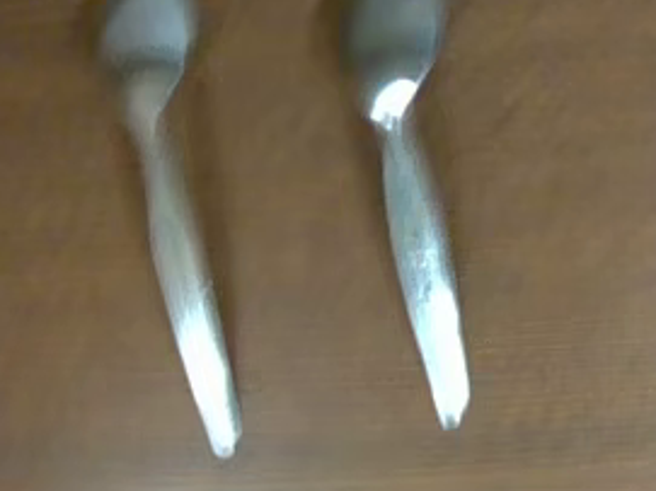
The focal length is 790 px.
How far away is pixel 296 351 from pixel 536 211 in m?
0.08

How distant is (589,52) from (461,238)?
60mm

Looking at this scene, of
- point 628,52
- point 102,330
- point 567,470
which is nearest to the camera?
point 628,52

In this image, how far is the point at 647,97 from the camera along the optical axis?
20.1 centimetres

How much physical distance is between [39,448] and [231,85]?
12.8 centimetres

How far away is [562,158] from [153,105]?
0.11 meters

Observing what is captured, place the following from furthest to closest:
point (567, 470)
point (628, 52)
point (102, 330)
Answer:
point (102, 330) → point (567, 470) → point (628, 52)

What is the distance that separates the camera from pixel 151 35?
225mm

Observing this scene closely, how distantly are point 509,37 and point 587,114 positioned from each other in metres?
0.03

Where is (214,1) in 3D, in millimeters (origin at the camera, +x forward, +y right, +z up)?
(221, -30, 66)

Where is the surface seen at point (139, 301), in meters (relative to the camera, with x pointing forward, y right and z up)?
(0.238, -0.055, -0.017)

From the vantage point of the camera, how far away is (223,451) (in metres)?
0.24

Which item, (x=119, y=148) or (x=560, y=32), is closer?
(x=560, y=32)

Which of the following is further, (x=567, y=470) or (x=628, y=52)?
(x=567, y=470)

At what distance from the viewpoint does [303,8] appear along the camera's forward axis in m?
0.22

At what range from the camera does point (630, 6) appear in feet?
0.65

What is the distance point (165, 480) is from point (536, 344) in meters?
0.12

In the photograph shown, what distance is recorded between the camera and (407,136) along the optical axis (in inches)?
8.46

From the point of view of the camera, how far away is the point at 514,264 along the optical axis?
0.702ft

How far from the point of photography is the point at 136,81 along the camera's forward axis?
0.23 metres

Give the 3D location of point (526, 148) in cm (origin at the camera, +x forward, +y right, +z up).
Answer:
(20.9, 5.4, 2.6)

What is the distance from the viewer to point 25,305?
246 millimetres
